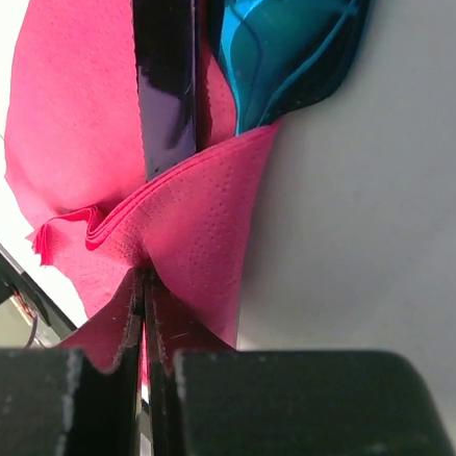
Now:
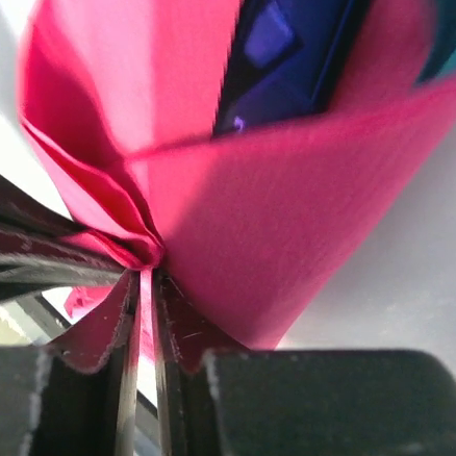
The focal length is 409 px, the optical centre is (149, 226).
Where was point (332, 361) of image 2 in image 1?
on the gripper
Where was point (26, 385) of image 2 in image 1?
on the gripper
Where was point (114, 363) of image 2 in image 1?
on the gripper
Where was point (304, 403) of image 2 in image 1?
on the gripper
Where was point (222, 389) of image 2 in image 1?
on the gripper
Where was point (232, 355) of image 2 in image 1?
on the gripper
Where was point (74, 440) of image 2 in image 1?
on the gripper
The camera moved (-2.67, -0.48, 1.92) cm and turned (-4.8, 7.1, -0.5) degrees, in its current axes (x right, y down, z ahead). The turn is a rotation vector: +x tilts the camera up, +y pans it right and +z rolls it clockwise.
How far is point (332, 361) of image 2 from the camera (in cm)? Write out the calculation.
Match in image 1: it moves with the camera, so can't triangulate
Estimated depth ≈ 3.4 cm
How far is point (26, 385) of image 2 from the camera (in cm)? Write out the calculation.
Match in image 1: it moves with the camera, so can't triangulate
Estimated depth ≈ 3.6 cm
